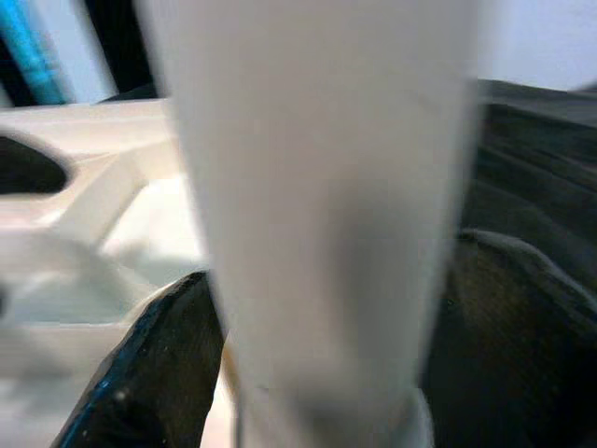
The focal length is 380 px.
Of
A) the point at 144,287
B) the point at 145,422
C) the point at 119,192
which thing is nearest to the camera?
the point at 145,422

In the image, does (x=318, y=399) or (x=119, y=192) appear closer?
(x=318, y=399)

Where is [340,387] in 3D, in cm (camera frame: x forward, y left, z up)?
(6.7, -0.8, -3.0)

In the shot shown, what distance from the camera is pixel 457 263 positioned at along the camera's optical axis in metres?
0.08

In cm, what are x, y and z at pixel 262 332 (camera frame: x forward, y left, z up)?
(7.0, 0.7, -2.1)

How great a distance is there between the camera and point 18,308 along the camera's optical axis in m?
0.17

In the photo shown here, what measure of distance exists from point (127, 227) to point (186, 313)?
17.9cm

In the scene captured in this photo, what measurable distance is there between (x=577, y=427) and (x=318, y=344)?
42mm

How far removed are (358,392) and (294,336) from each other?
16 mm

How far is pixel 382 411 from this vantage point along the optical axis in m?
0.07

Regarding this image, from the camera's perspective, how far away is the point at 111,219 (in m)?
0.23

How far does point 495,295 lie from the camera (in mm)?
76

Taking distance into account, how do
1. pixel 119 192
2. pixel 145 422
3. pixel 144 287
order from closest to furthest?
pixel 145 422 < pixel 144 287 < pixel 119 192

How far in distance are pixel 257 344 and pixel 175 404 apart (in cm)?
1.8

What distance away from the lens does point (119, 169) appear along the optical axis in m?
0.28

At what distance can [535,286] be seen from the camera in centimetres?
6.7

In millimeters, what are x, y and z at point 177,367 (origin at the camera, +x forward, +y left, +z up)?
(69, 22, -27)

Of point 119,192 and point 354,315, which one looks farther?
point 119,192

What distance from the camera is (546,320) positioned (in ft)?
0.21

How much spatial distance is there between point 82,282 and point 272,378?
0.498 ft

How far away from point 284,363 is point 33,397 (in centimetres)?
12.6

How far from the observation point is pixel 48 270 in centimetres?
18.9

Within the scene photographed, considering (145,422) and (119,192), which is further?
(119,192)
